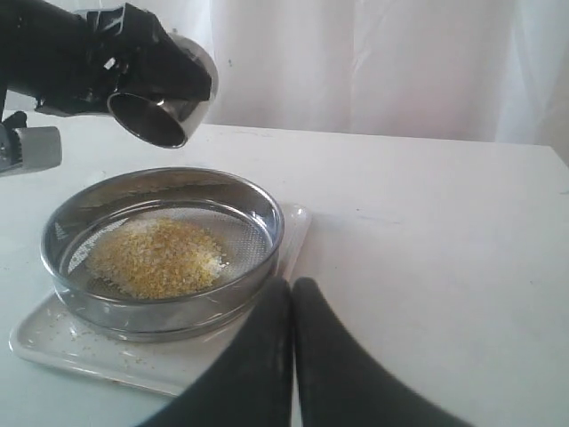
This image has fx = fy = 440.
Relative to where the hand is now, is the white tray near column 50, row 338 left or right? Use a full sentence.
The lateral correction needed for the white tray near column 50, row 338 is to the left.
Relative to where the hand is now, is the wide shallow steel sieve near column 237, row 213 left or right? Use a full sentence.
The lateral correction needed for the wide shallow steel sieve near column 237, row 213 is to the left.
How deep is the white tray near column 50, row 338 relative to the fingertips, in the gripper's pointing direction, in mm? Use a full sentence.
The gripper's remaining advance to be level with the white tray near column 50, row 338 is 179 millimeters.
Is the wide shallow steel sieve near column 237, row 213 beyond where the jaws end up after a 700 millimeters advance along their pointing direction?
No
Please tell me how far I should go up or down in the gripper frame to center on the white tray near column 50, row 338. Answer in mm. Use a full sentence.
In the end effector's frame, the vertical correction needed to align with the white tray near column 50, row 338 is 146 millimeters down.
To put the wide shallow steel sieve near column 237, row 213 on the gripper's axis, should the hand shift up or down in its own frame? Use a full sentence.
In the gripper's own frame, the vertical direction toward the wide shallow steel sieve near column 237, row 213 is down.
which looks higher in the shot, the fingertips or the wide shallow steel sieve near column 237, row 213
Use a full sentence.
The wide shallow steel sieve near column 237, row 213 is higher in the shot.
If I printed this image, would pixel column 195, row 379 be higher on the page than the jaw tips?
No.
